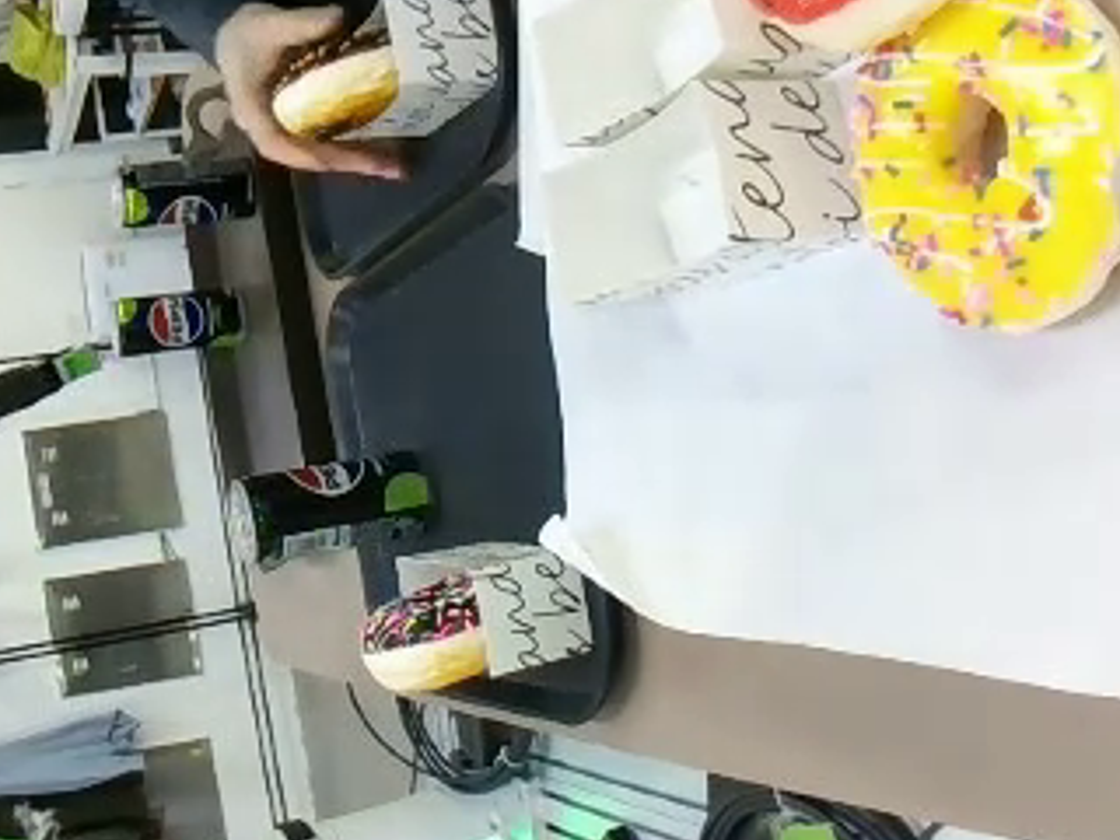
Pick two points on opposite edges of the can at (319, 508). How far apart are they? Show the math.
Physical size: about 12.2 cm
Endpoints: (232, 529), (429, 482)
Size in pixels = sqrt((429 - 232)^2 + (529 - 482)^2) = 203 px
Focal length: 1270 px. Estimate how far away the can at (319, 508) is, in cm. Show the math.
Distance from the camera = focal length * physical size / size in pixels = 1270 * 12.2 / 203 = 76.3 cm
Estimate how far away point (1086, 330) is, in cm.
28.2
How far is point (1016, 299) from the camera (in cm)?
27.7
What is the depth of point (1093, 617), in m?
0.282
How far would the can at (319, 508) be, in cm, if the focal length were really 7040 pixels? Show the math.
Distance from the camera = focal length * physical size / size in pixels = 7040 * 12.2 / 203 = 423.1 cm
